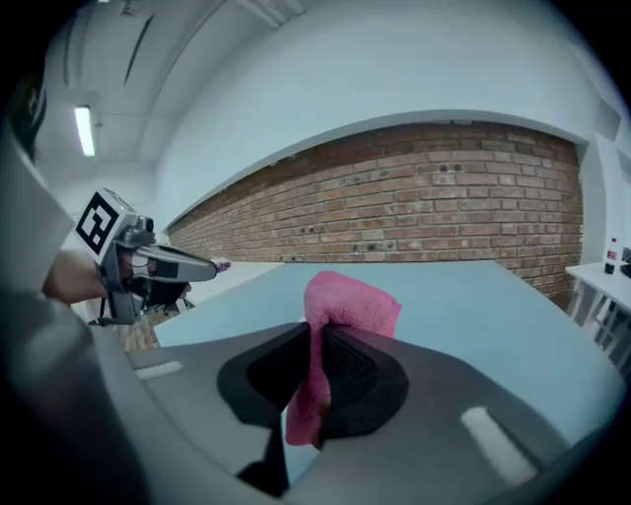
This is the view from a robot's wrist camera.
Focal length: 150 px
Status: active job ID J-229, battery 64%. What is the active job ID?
The active job ID is J-229.
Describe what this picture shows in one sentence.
A gripper holds a pink cloth over a light blue table in a white room with a brick wall section, while another gripper device with a black-and-white marker is seen on the left.
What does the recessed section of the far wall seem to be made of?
It seems to be made of bricks.
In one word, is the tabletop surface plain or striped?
Plain
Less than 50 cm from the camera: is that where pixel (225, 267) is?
No.
